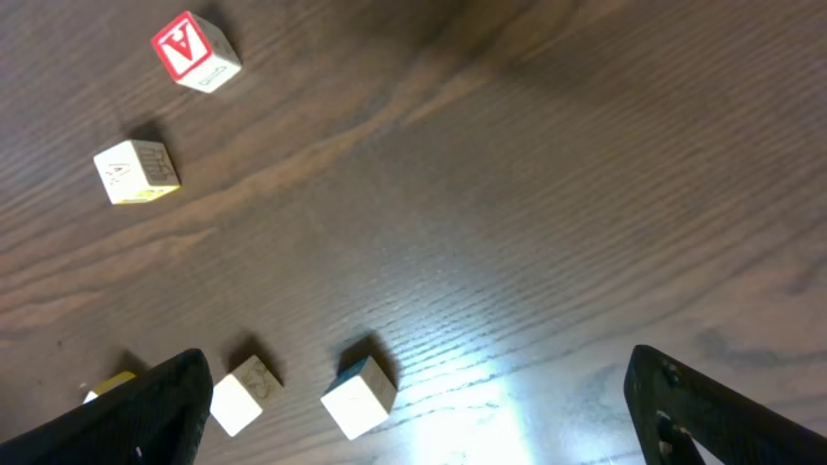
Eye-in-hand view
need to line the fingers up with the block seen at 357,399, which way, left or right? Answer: Left!
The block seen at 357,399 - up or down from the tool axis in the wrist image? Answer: Go down to aim at the block seen at 357,399.
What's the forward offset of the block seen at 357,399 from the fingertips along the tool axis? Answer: About 10.6 centimetres, forward only.
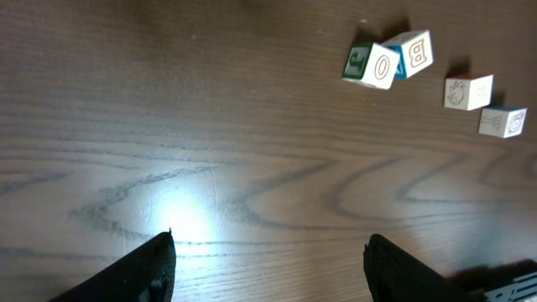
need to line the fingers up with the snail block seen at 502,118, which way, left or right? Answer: Right!
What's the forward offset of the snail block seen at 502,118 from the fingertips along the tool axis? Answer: About 21.7 centimetres, forward only.
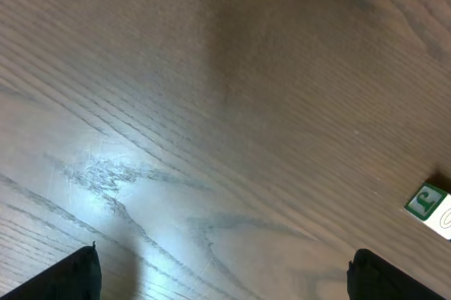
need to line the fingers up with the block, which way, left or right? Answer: Right!
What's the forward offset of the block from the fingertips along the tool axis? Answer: About 14.6 centimetres, forward only.
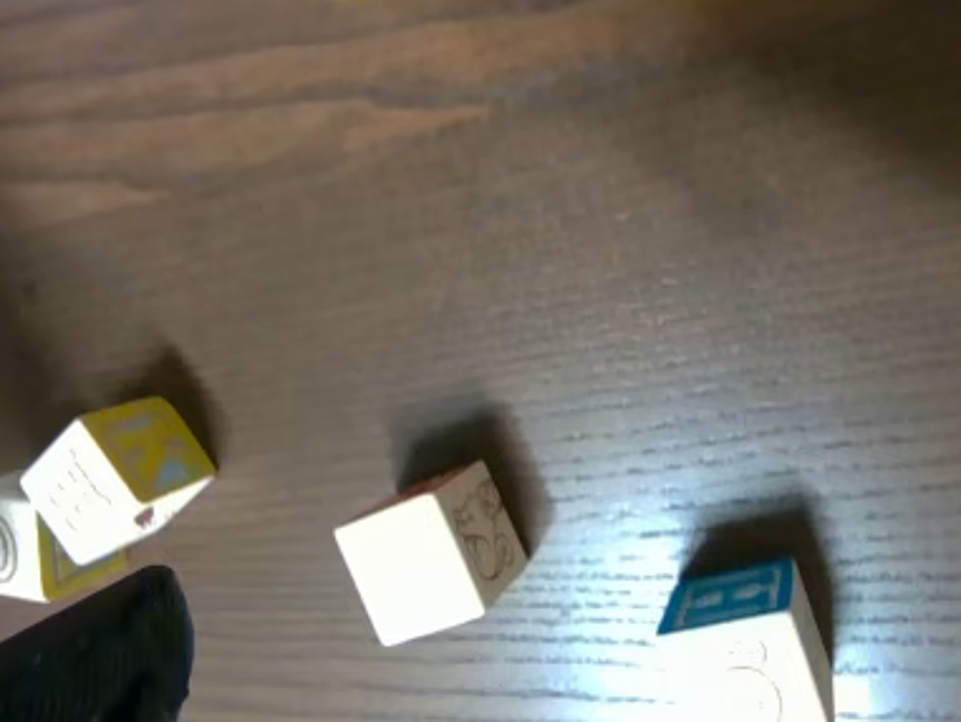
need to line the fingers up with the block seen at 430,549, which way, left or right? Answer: Left!
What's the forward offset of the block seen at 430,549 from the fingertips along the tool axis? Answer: About 7.8 centimetres, forward only.
